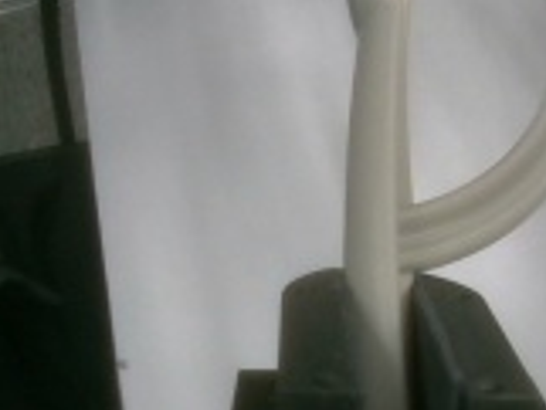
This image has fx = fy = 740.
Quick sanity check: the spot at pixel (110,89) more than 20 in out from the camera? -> no
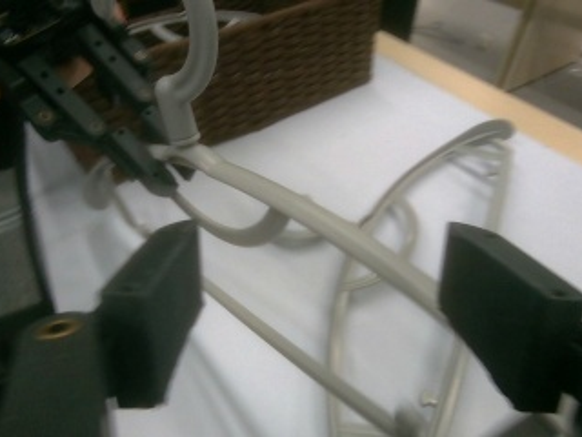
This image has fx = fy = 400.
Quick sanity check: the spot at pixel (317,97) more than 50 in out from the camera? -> no
